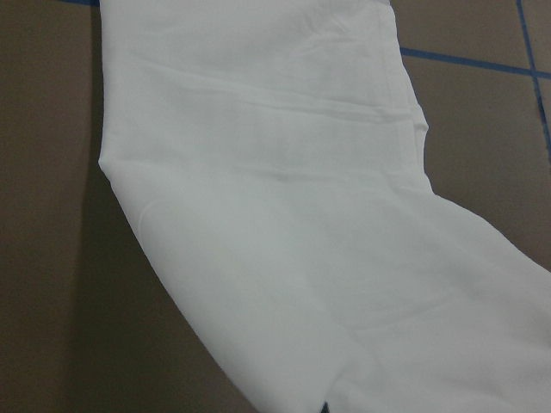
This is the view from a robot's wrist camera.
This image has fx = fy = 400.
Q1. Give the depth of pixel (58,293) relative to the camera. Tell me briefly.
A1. Seen from the camera, pixel (58,293) lies at a depth of 12 inches.

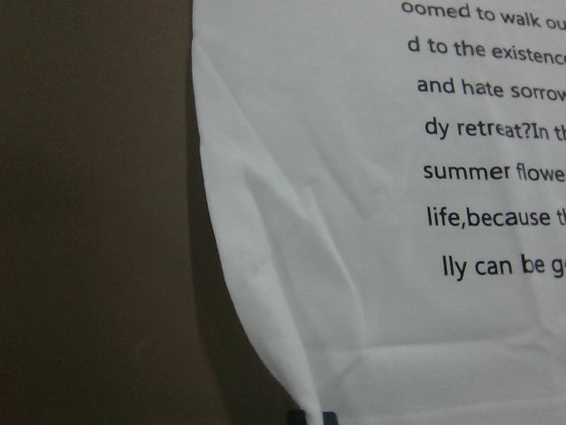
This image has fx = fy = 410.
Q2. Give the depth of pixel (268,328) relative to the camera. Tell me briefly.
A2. Seen from the camera, pixel (268,328) lies at a depth of 6 inches.

